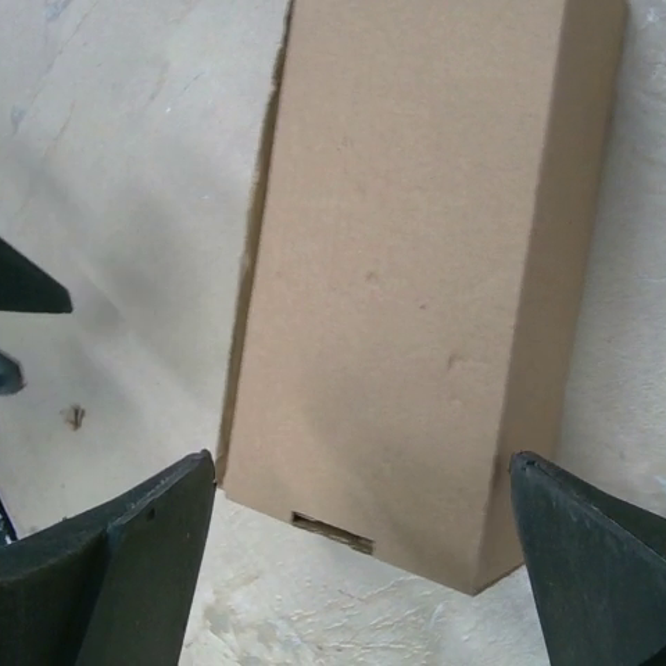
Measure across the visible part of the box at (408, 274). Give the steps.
Physical size ~ 10.4 cm
Edge pixels: (251, 249), (577, 301)
Size in pixels = sqrt((577 - 251)**2 + (301 - 249)**2) = 330 px
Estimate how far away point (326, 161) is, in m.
0.18
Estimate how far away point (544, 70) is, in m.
0.15
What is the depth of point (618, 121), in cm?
18.9
